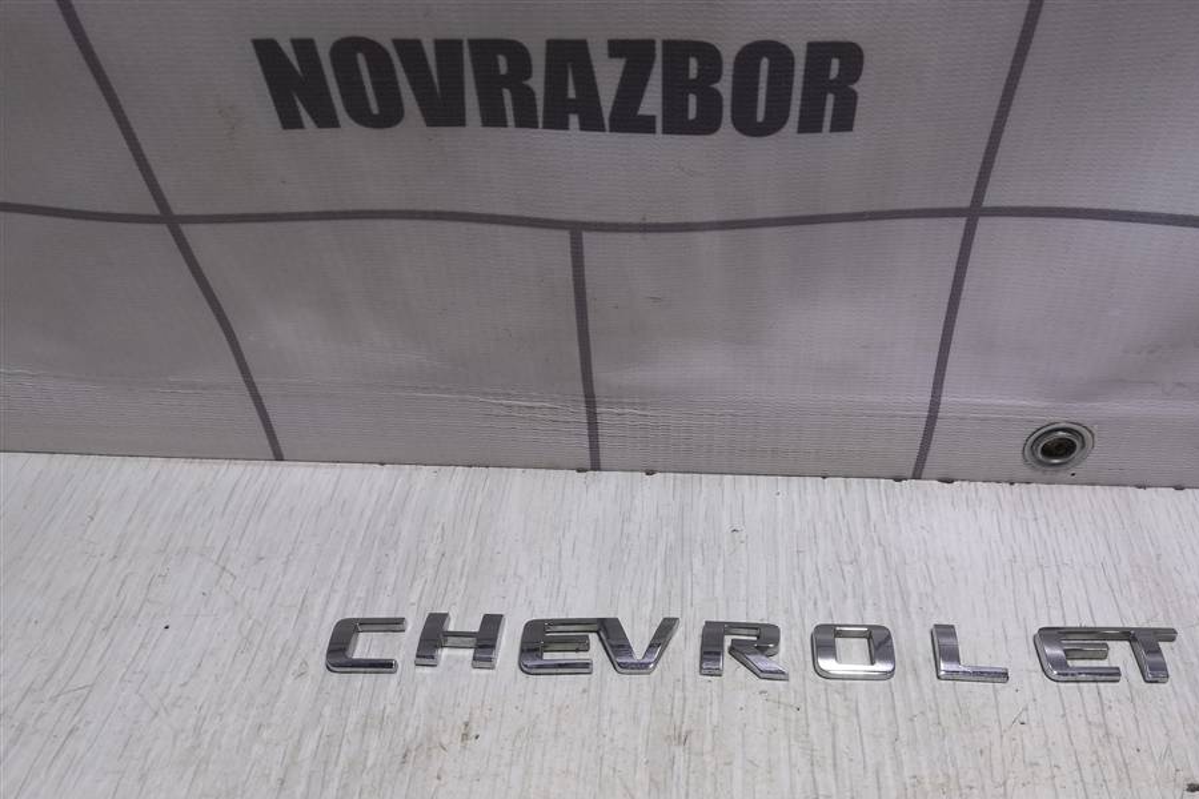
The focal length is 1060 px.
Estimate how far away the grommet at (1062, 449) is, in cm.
37.8
